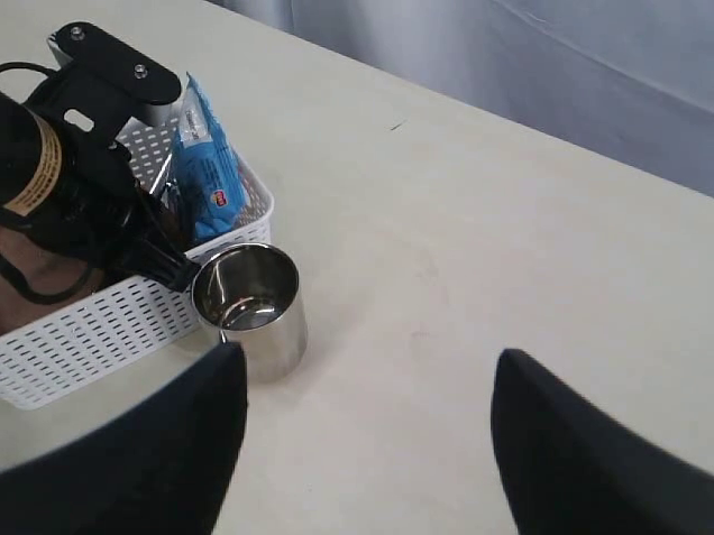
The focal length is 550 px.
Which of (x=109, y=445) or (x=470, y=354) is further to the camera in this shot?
(x=470, y=354)

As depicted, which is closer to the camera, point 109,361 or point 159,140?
point 109,361

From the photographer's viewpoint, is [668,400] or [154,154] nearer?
[668,400]

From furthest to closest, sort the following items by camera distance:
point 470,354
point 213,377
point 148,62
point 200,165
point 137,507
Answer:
point 470,354
point 200,165
point 148,62
point 213,377
point 137,507

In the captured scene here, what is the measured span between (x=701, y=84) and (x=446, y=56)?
14.37 inches

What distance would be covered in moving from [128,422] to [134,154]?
15.28 inches

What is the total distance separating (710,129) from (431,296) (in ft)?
1.771

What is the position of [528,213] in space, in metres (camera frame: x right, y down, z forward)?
(0.149, -0.047, 0.481)

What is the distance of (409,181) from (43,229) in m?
0.308

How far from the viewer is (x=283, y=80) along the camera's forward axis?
0.600 meters

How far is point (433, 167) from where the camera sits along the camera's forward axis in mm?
517

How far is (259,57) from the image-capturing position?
0.626 metres

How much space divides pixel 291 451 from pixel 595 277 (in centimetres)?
26.7

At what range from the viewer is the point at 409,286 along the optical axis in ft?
1.439

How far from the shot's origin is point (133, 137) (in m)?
0.420

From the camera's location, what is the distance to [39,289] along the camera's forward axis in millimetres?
335

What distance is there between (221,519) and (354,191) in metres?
0.283

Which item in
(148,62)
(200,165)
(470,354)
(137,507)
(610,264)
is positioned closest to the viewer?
(137,507)

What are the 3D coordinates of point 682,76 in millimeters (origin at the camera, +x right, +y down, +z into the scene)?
(414, -243, 703)

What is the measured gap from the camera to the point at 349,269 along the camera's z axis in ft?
1.475

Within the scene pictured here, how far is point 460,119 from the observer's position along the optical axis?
55.6cm

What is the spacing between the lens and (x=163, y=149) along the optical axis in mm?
435

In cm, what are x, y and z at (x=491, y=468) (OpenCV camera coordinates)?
(8.5, 12.7, 35.8)
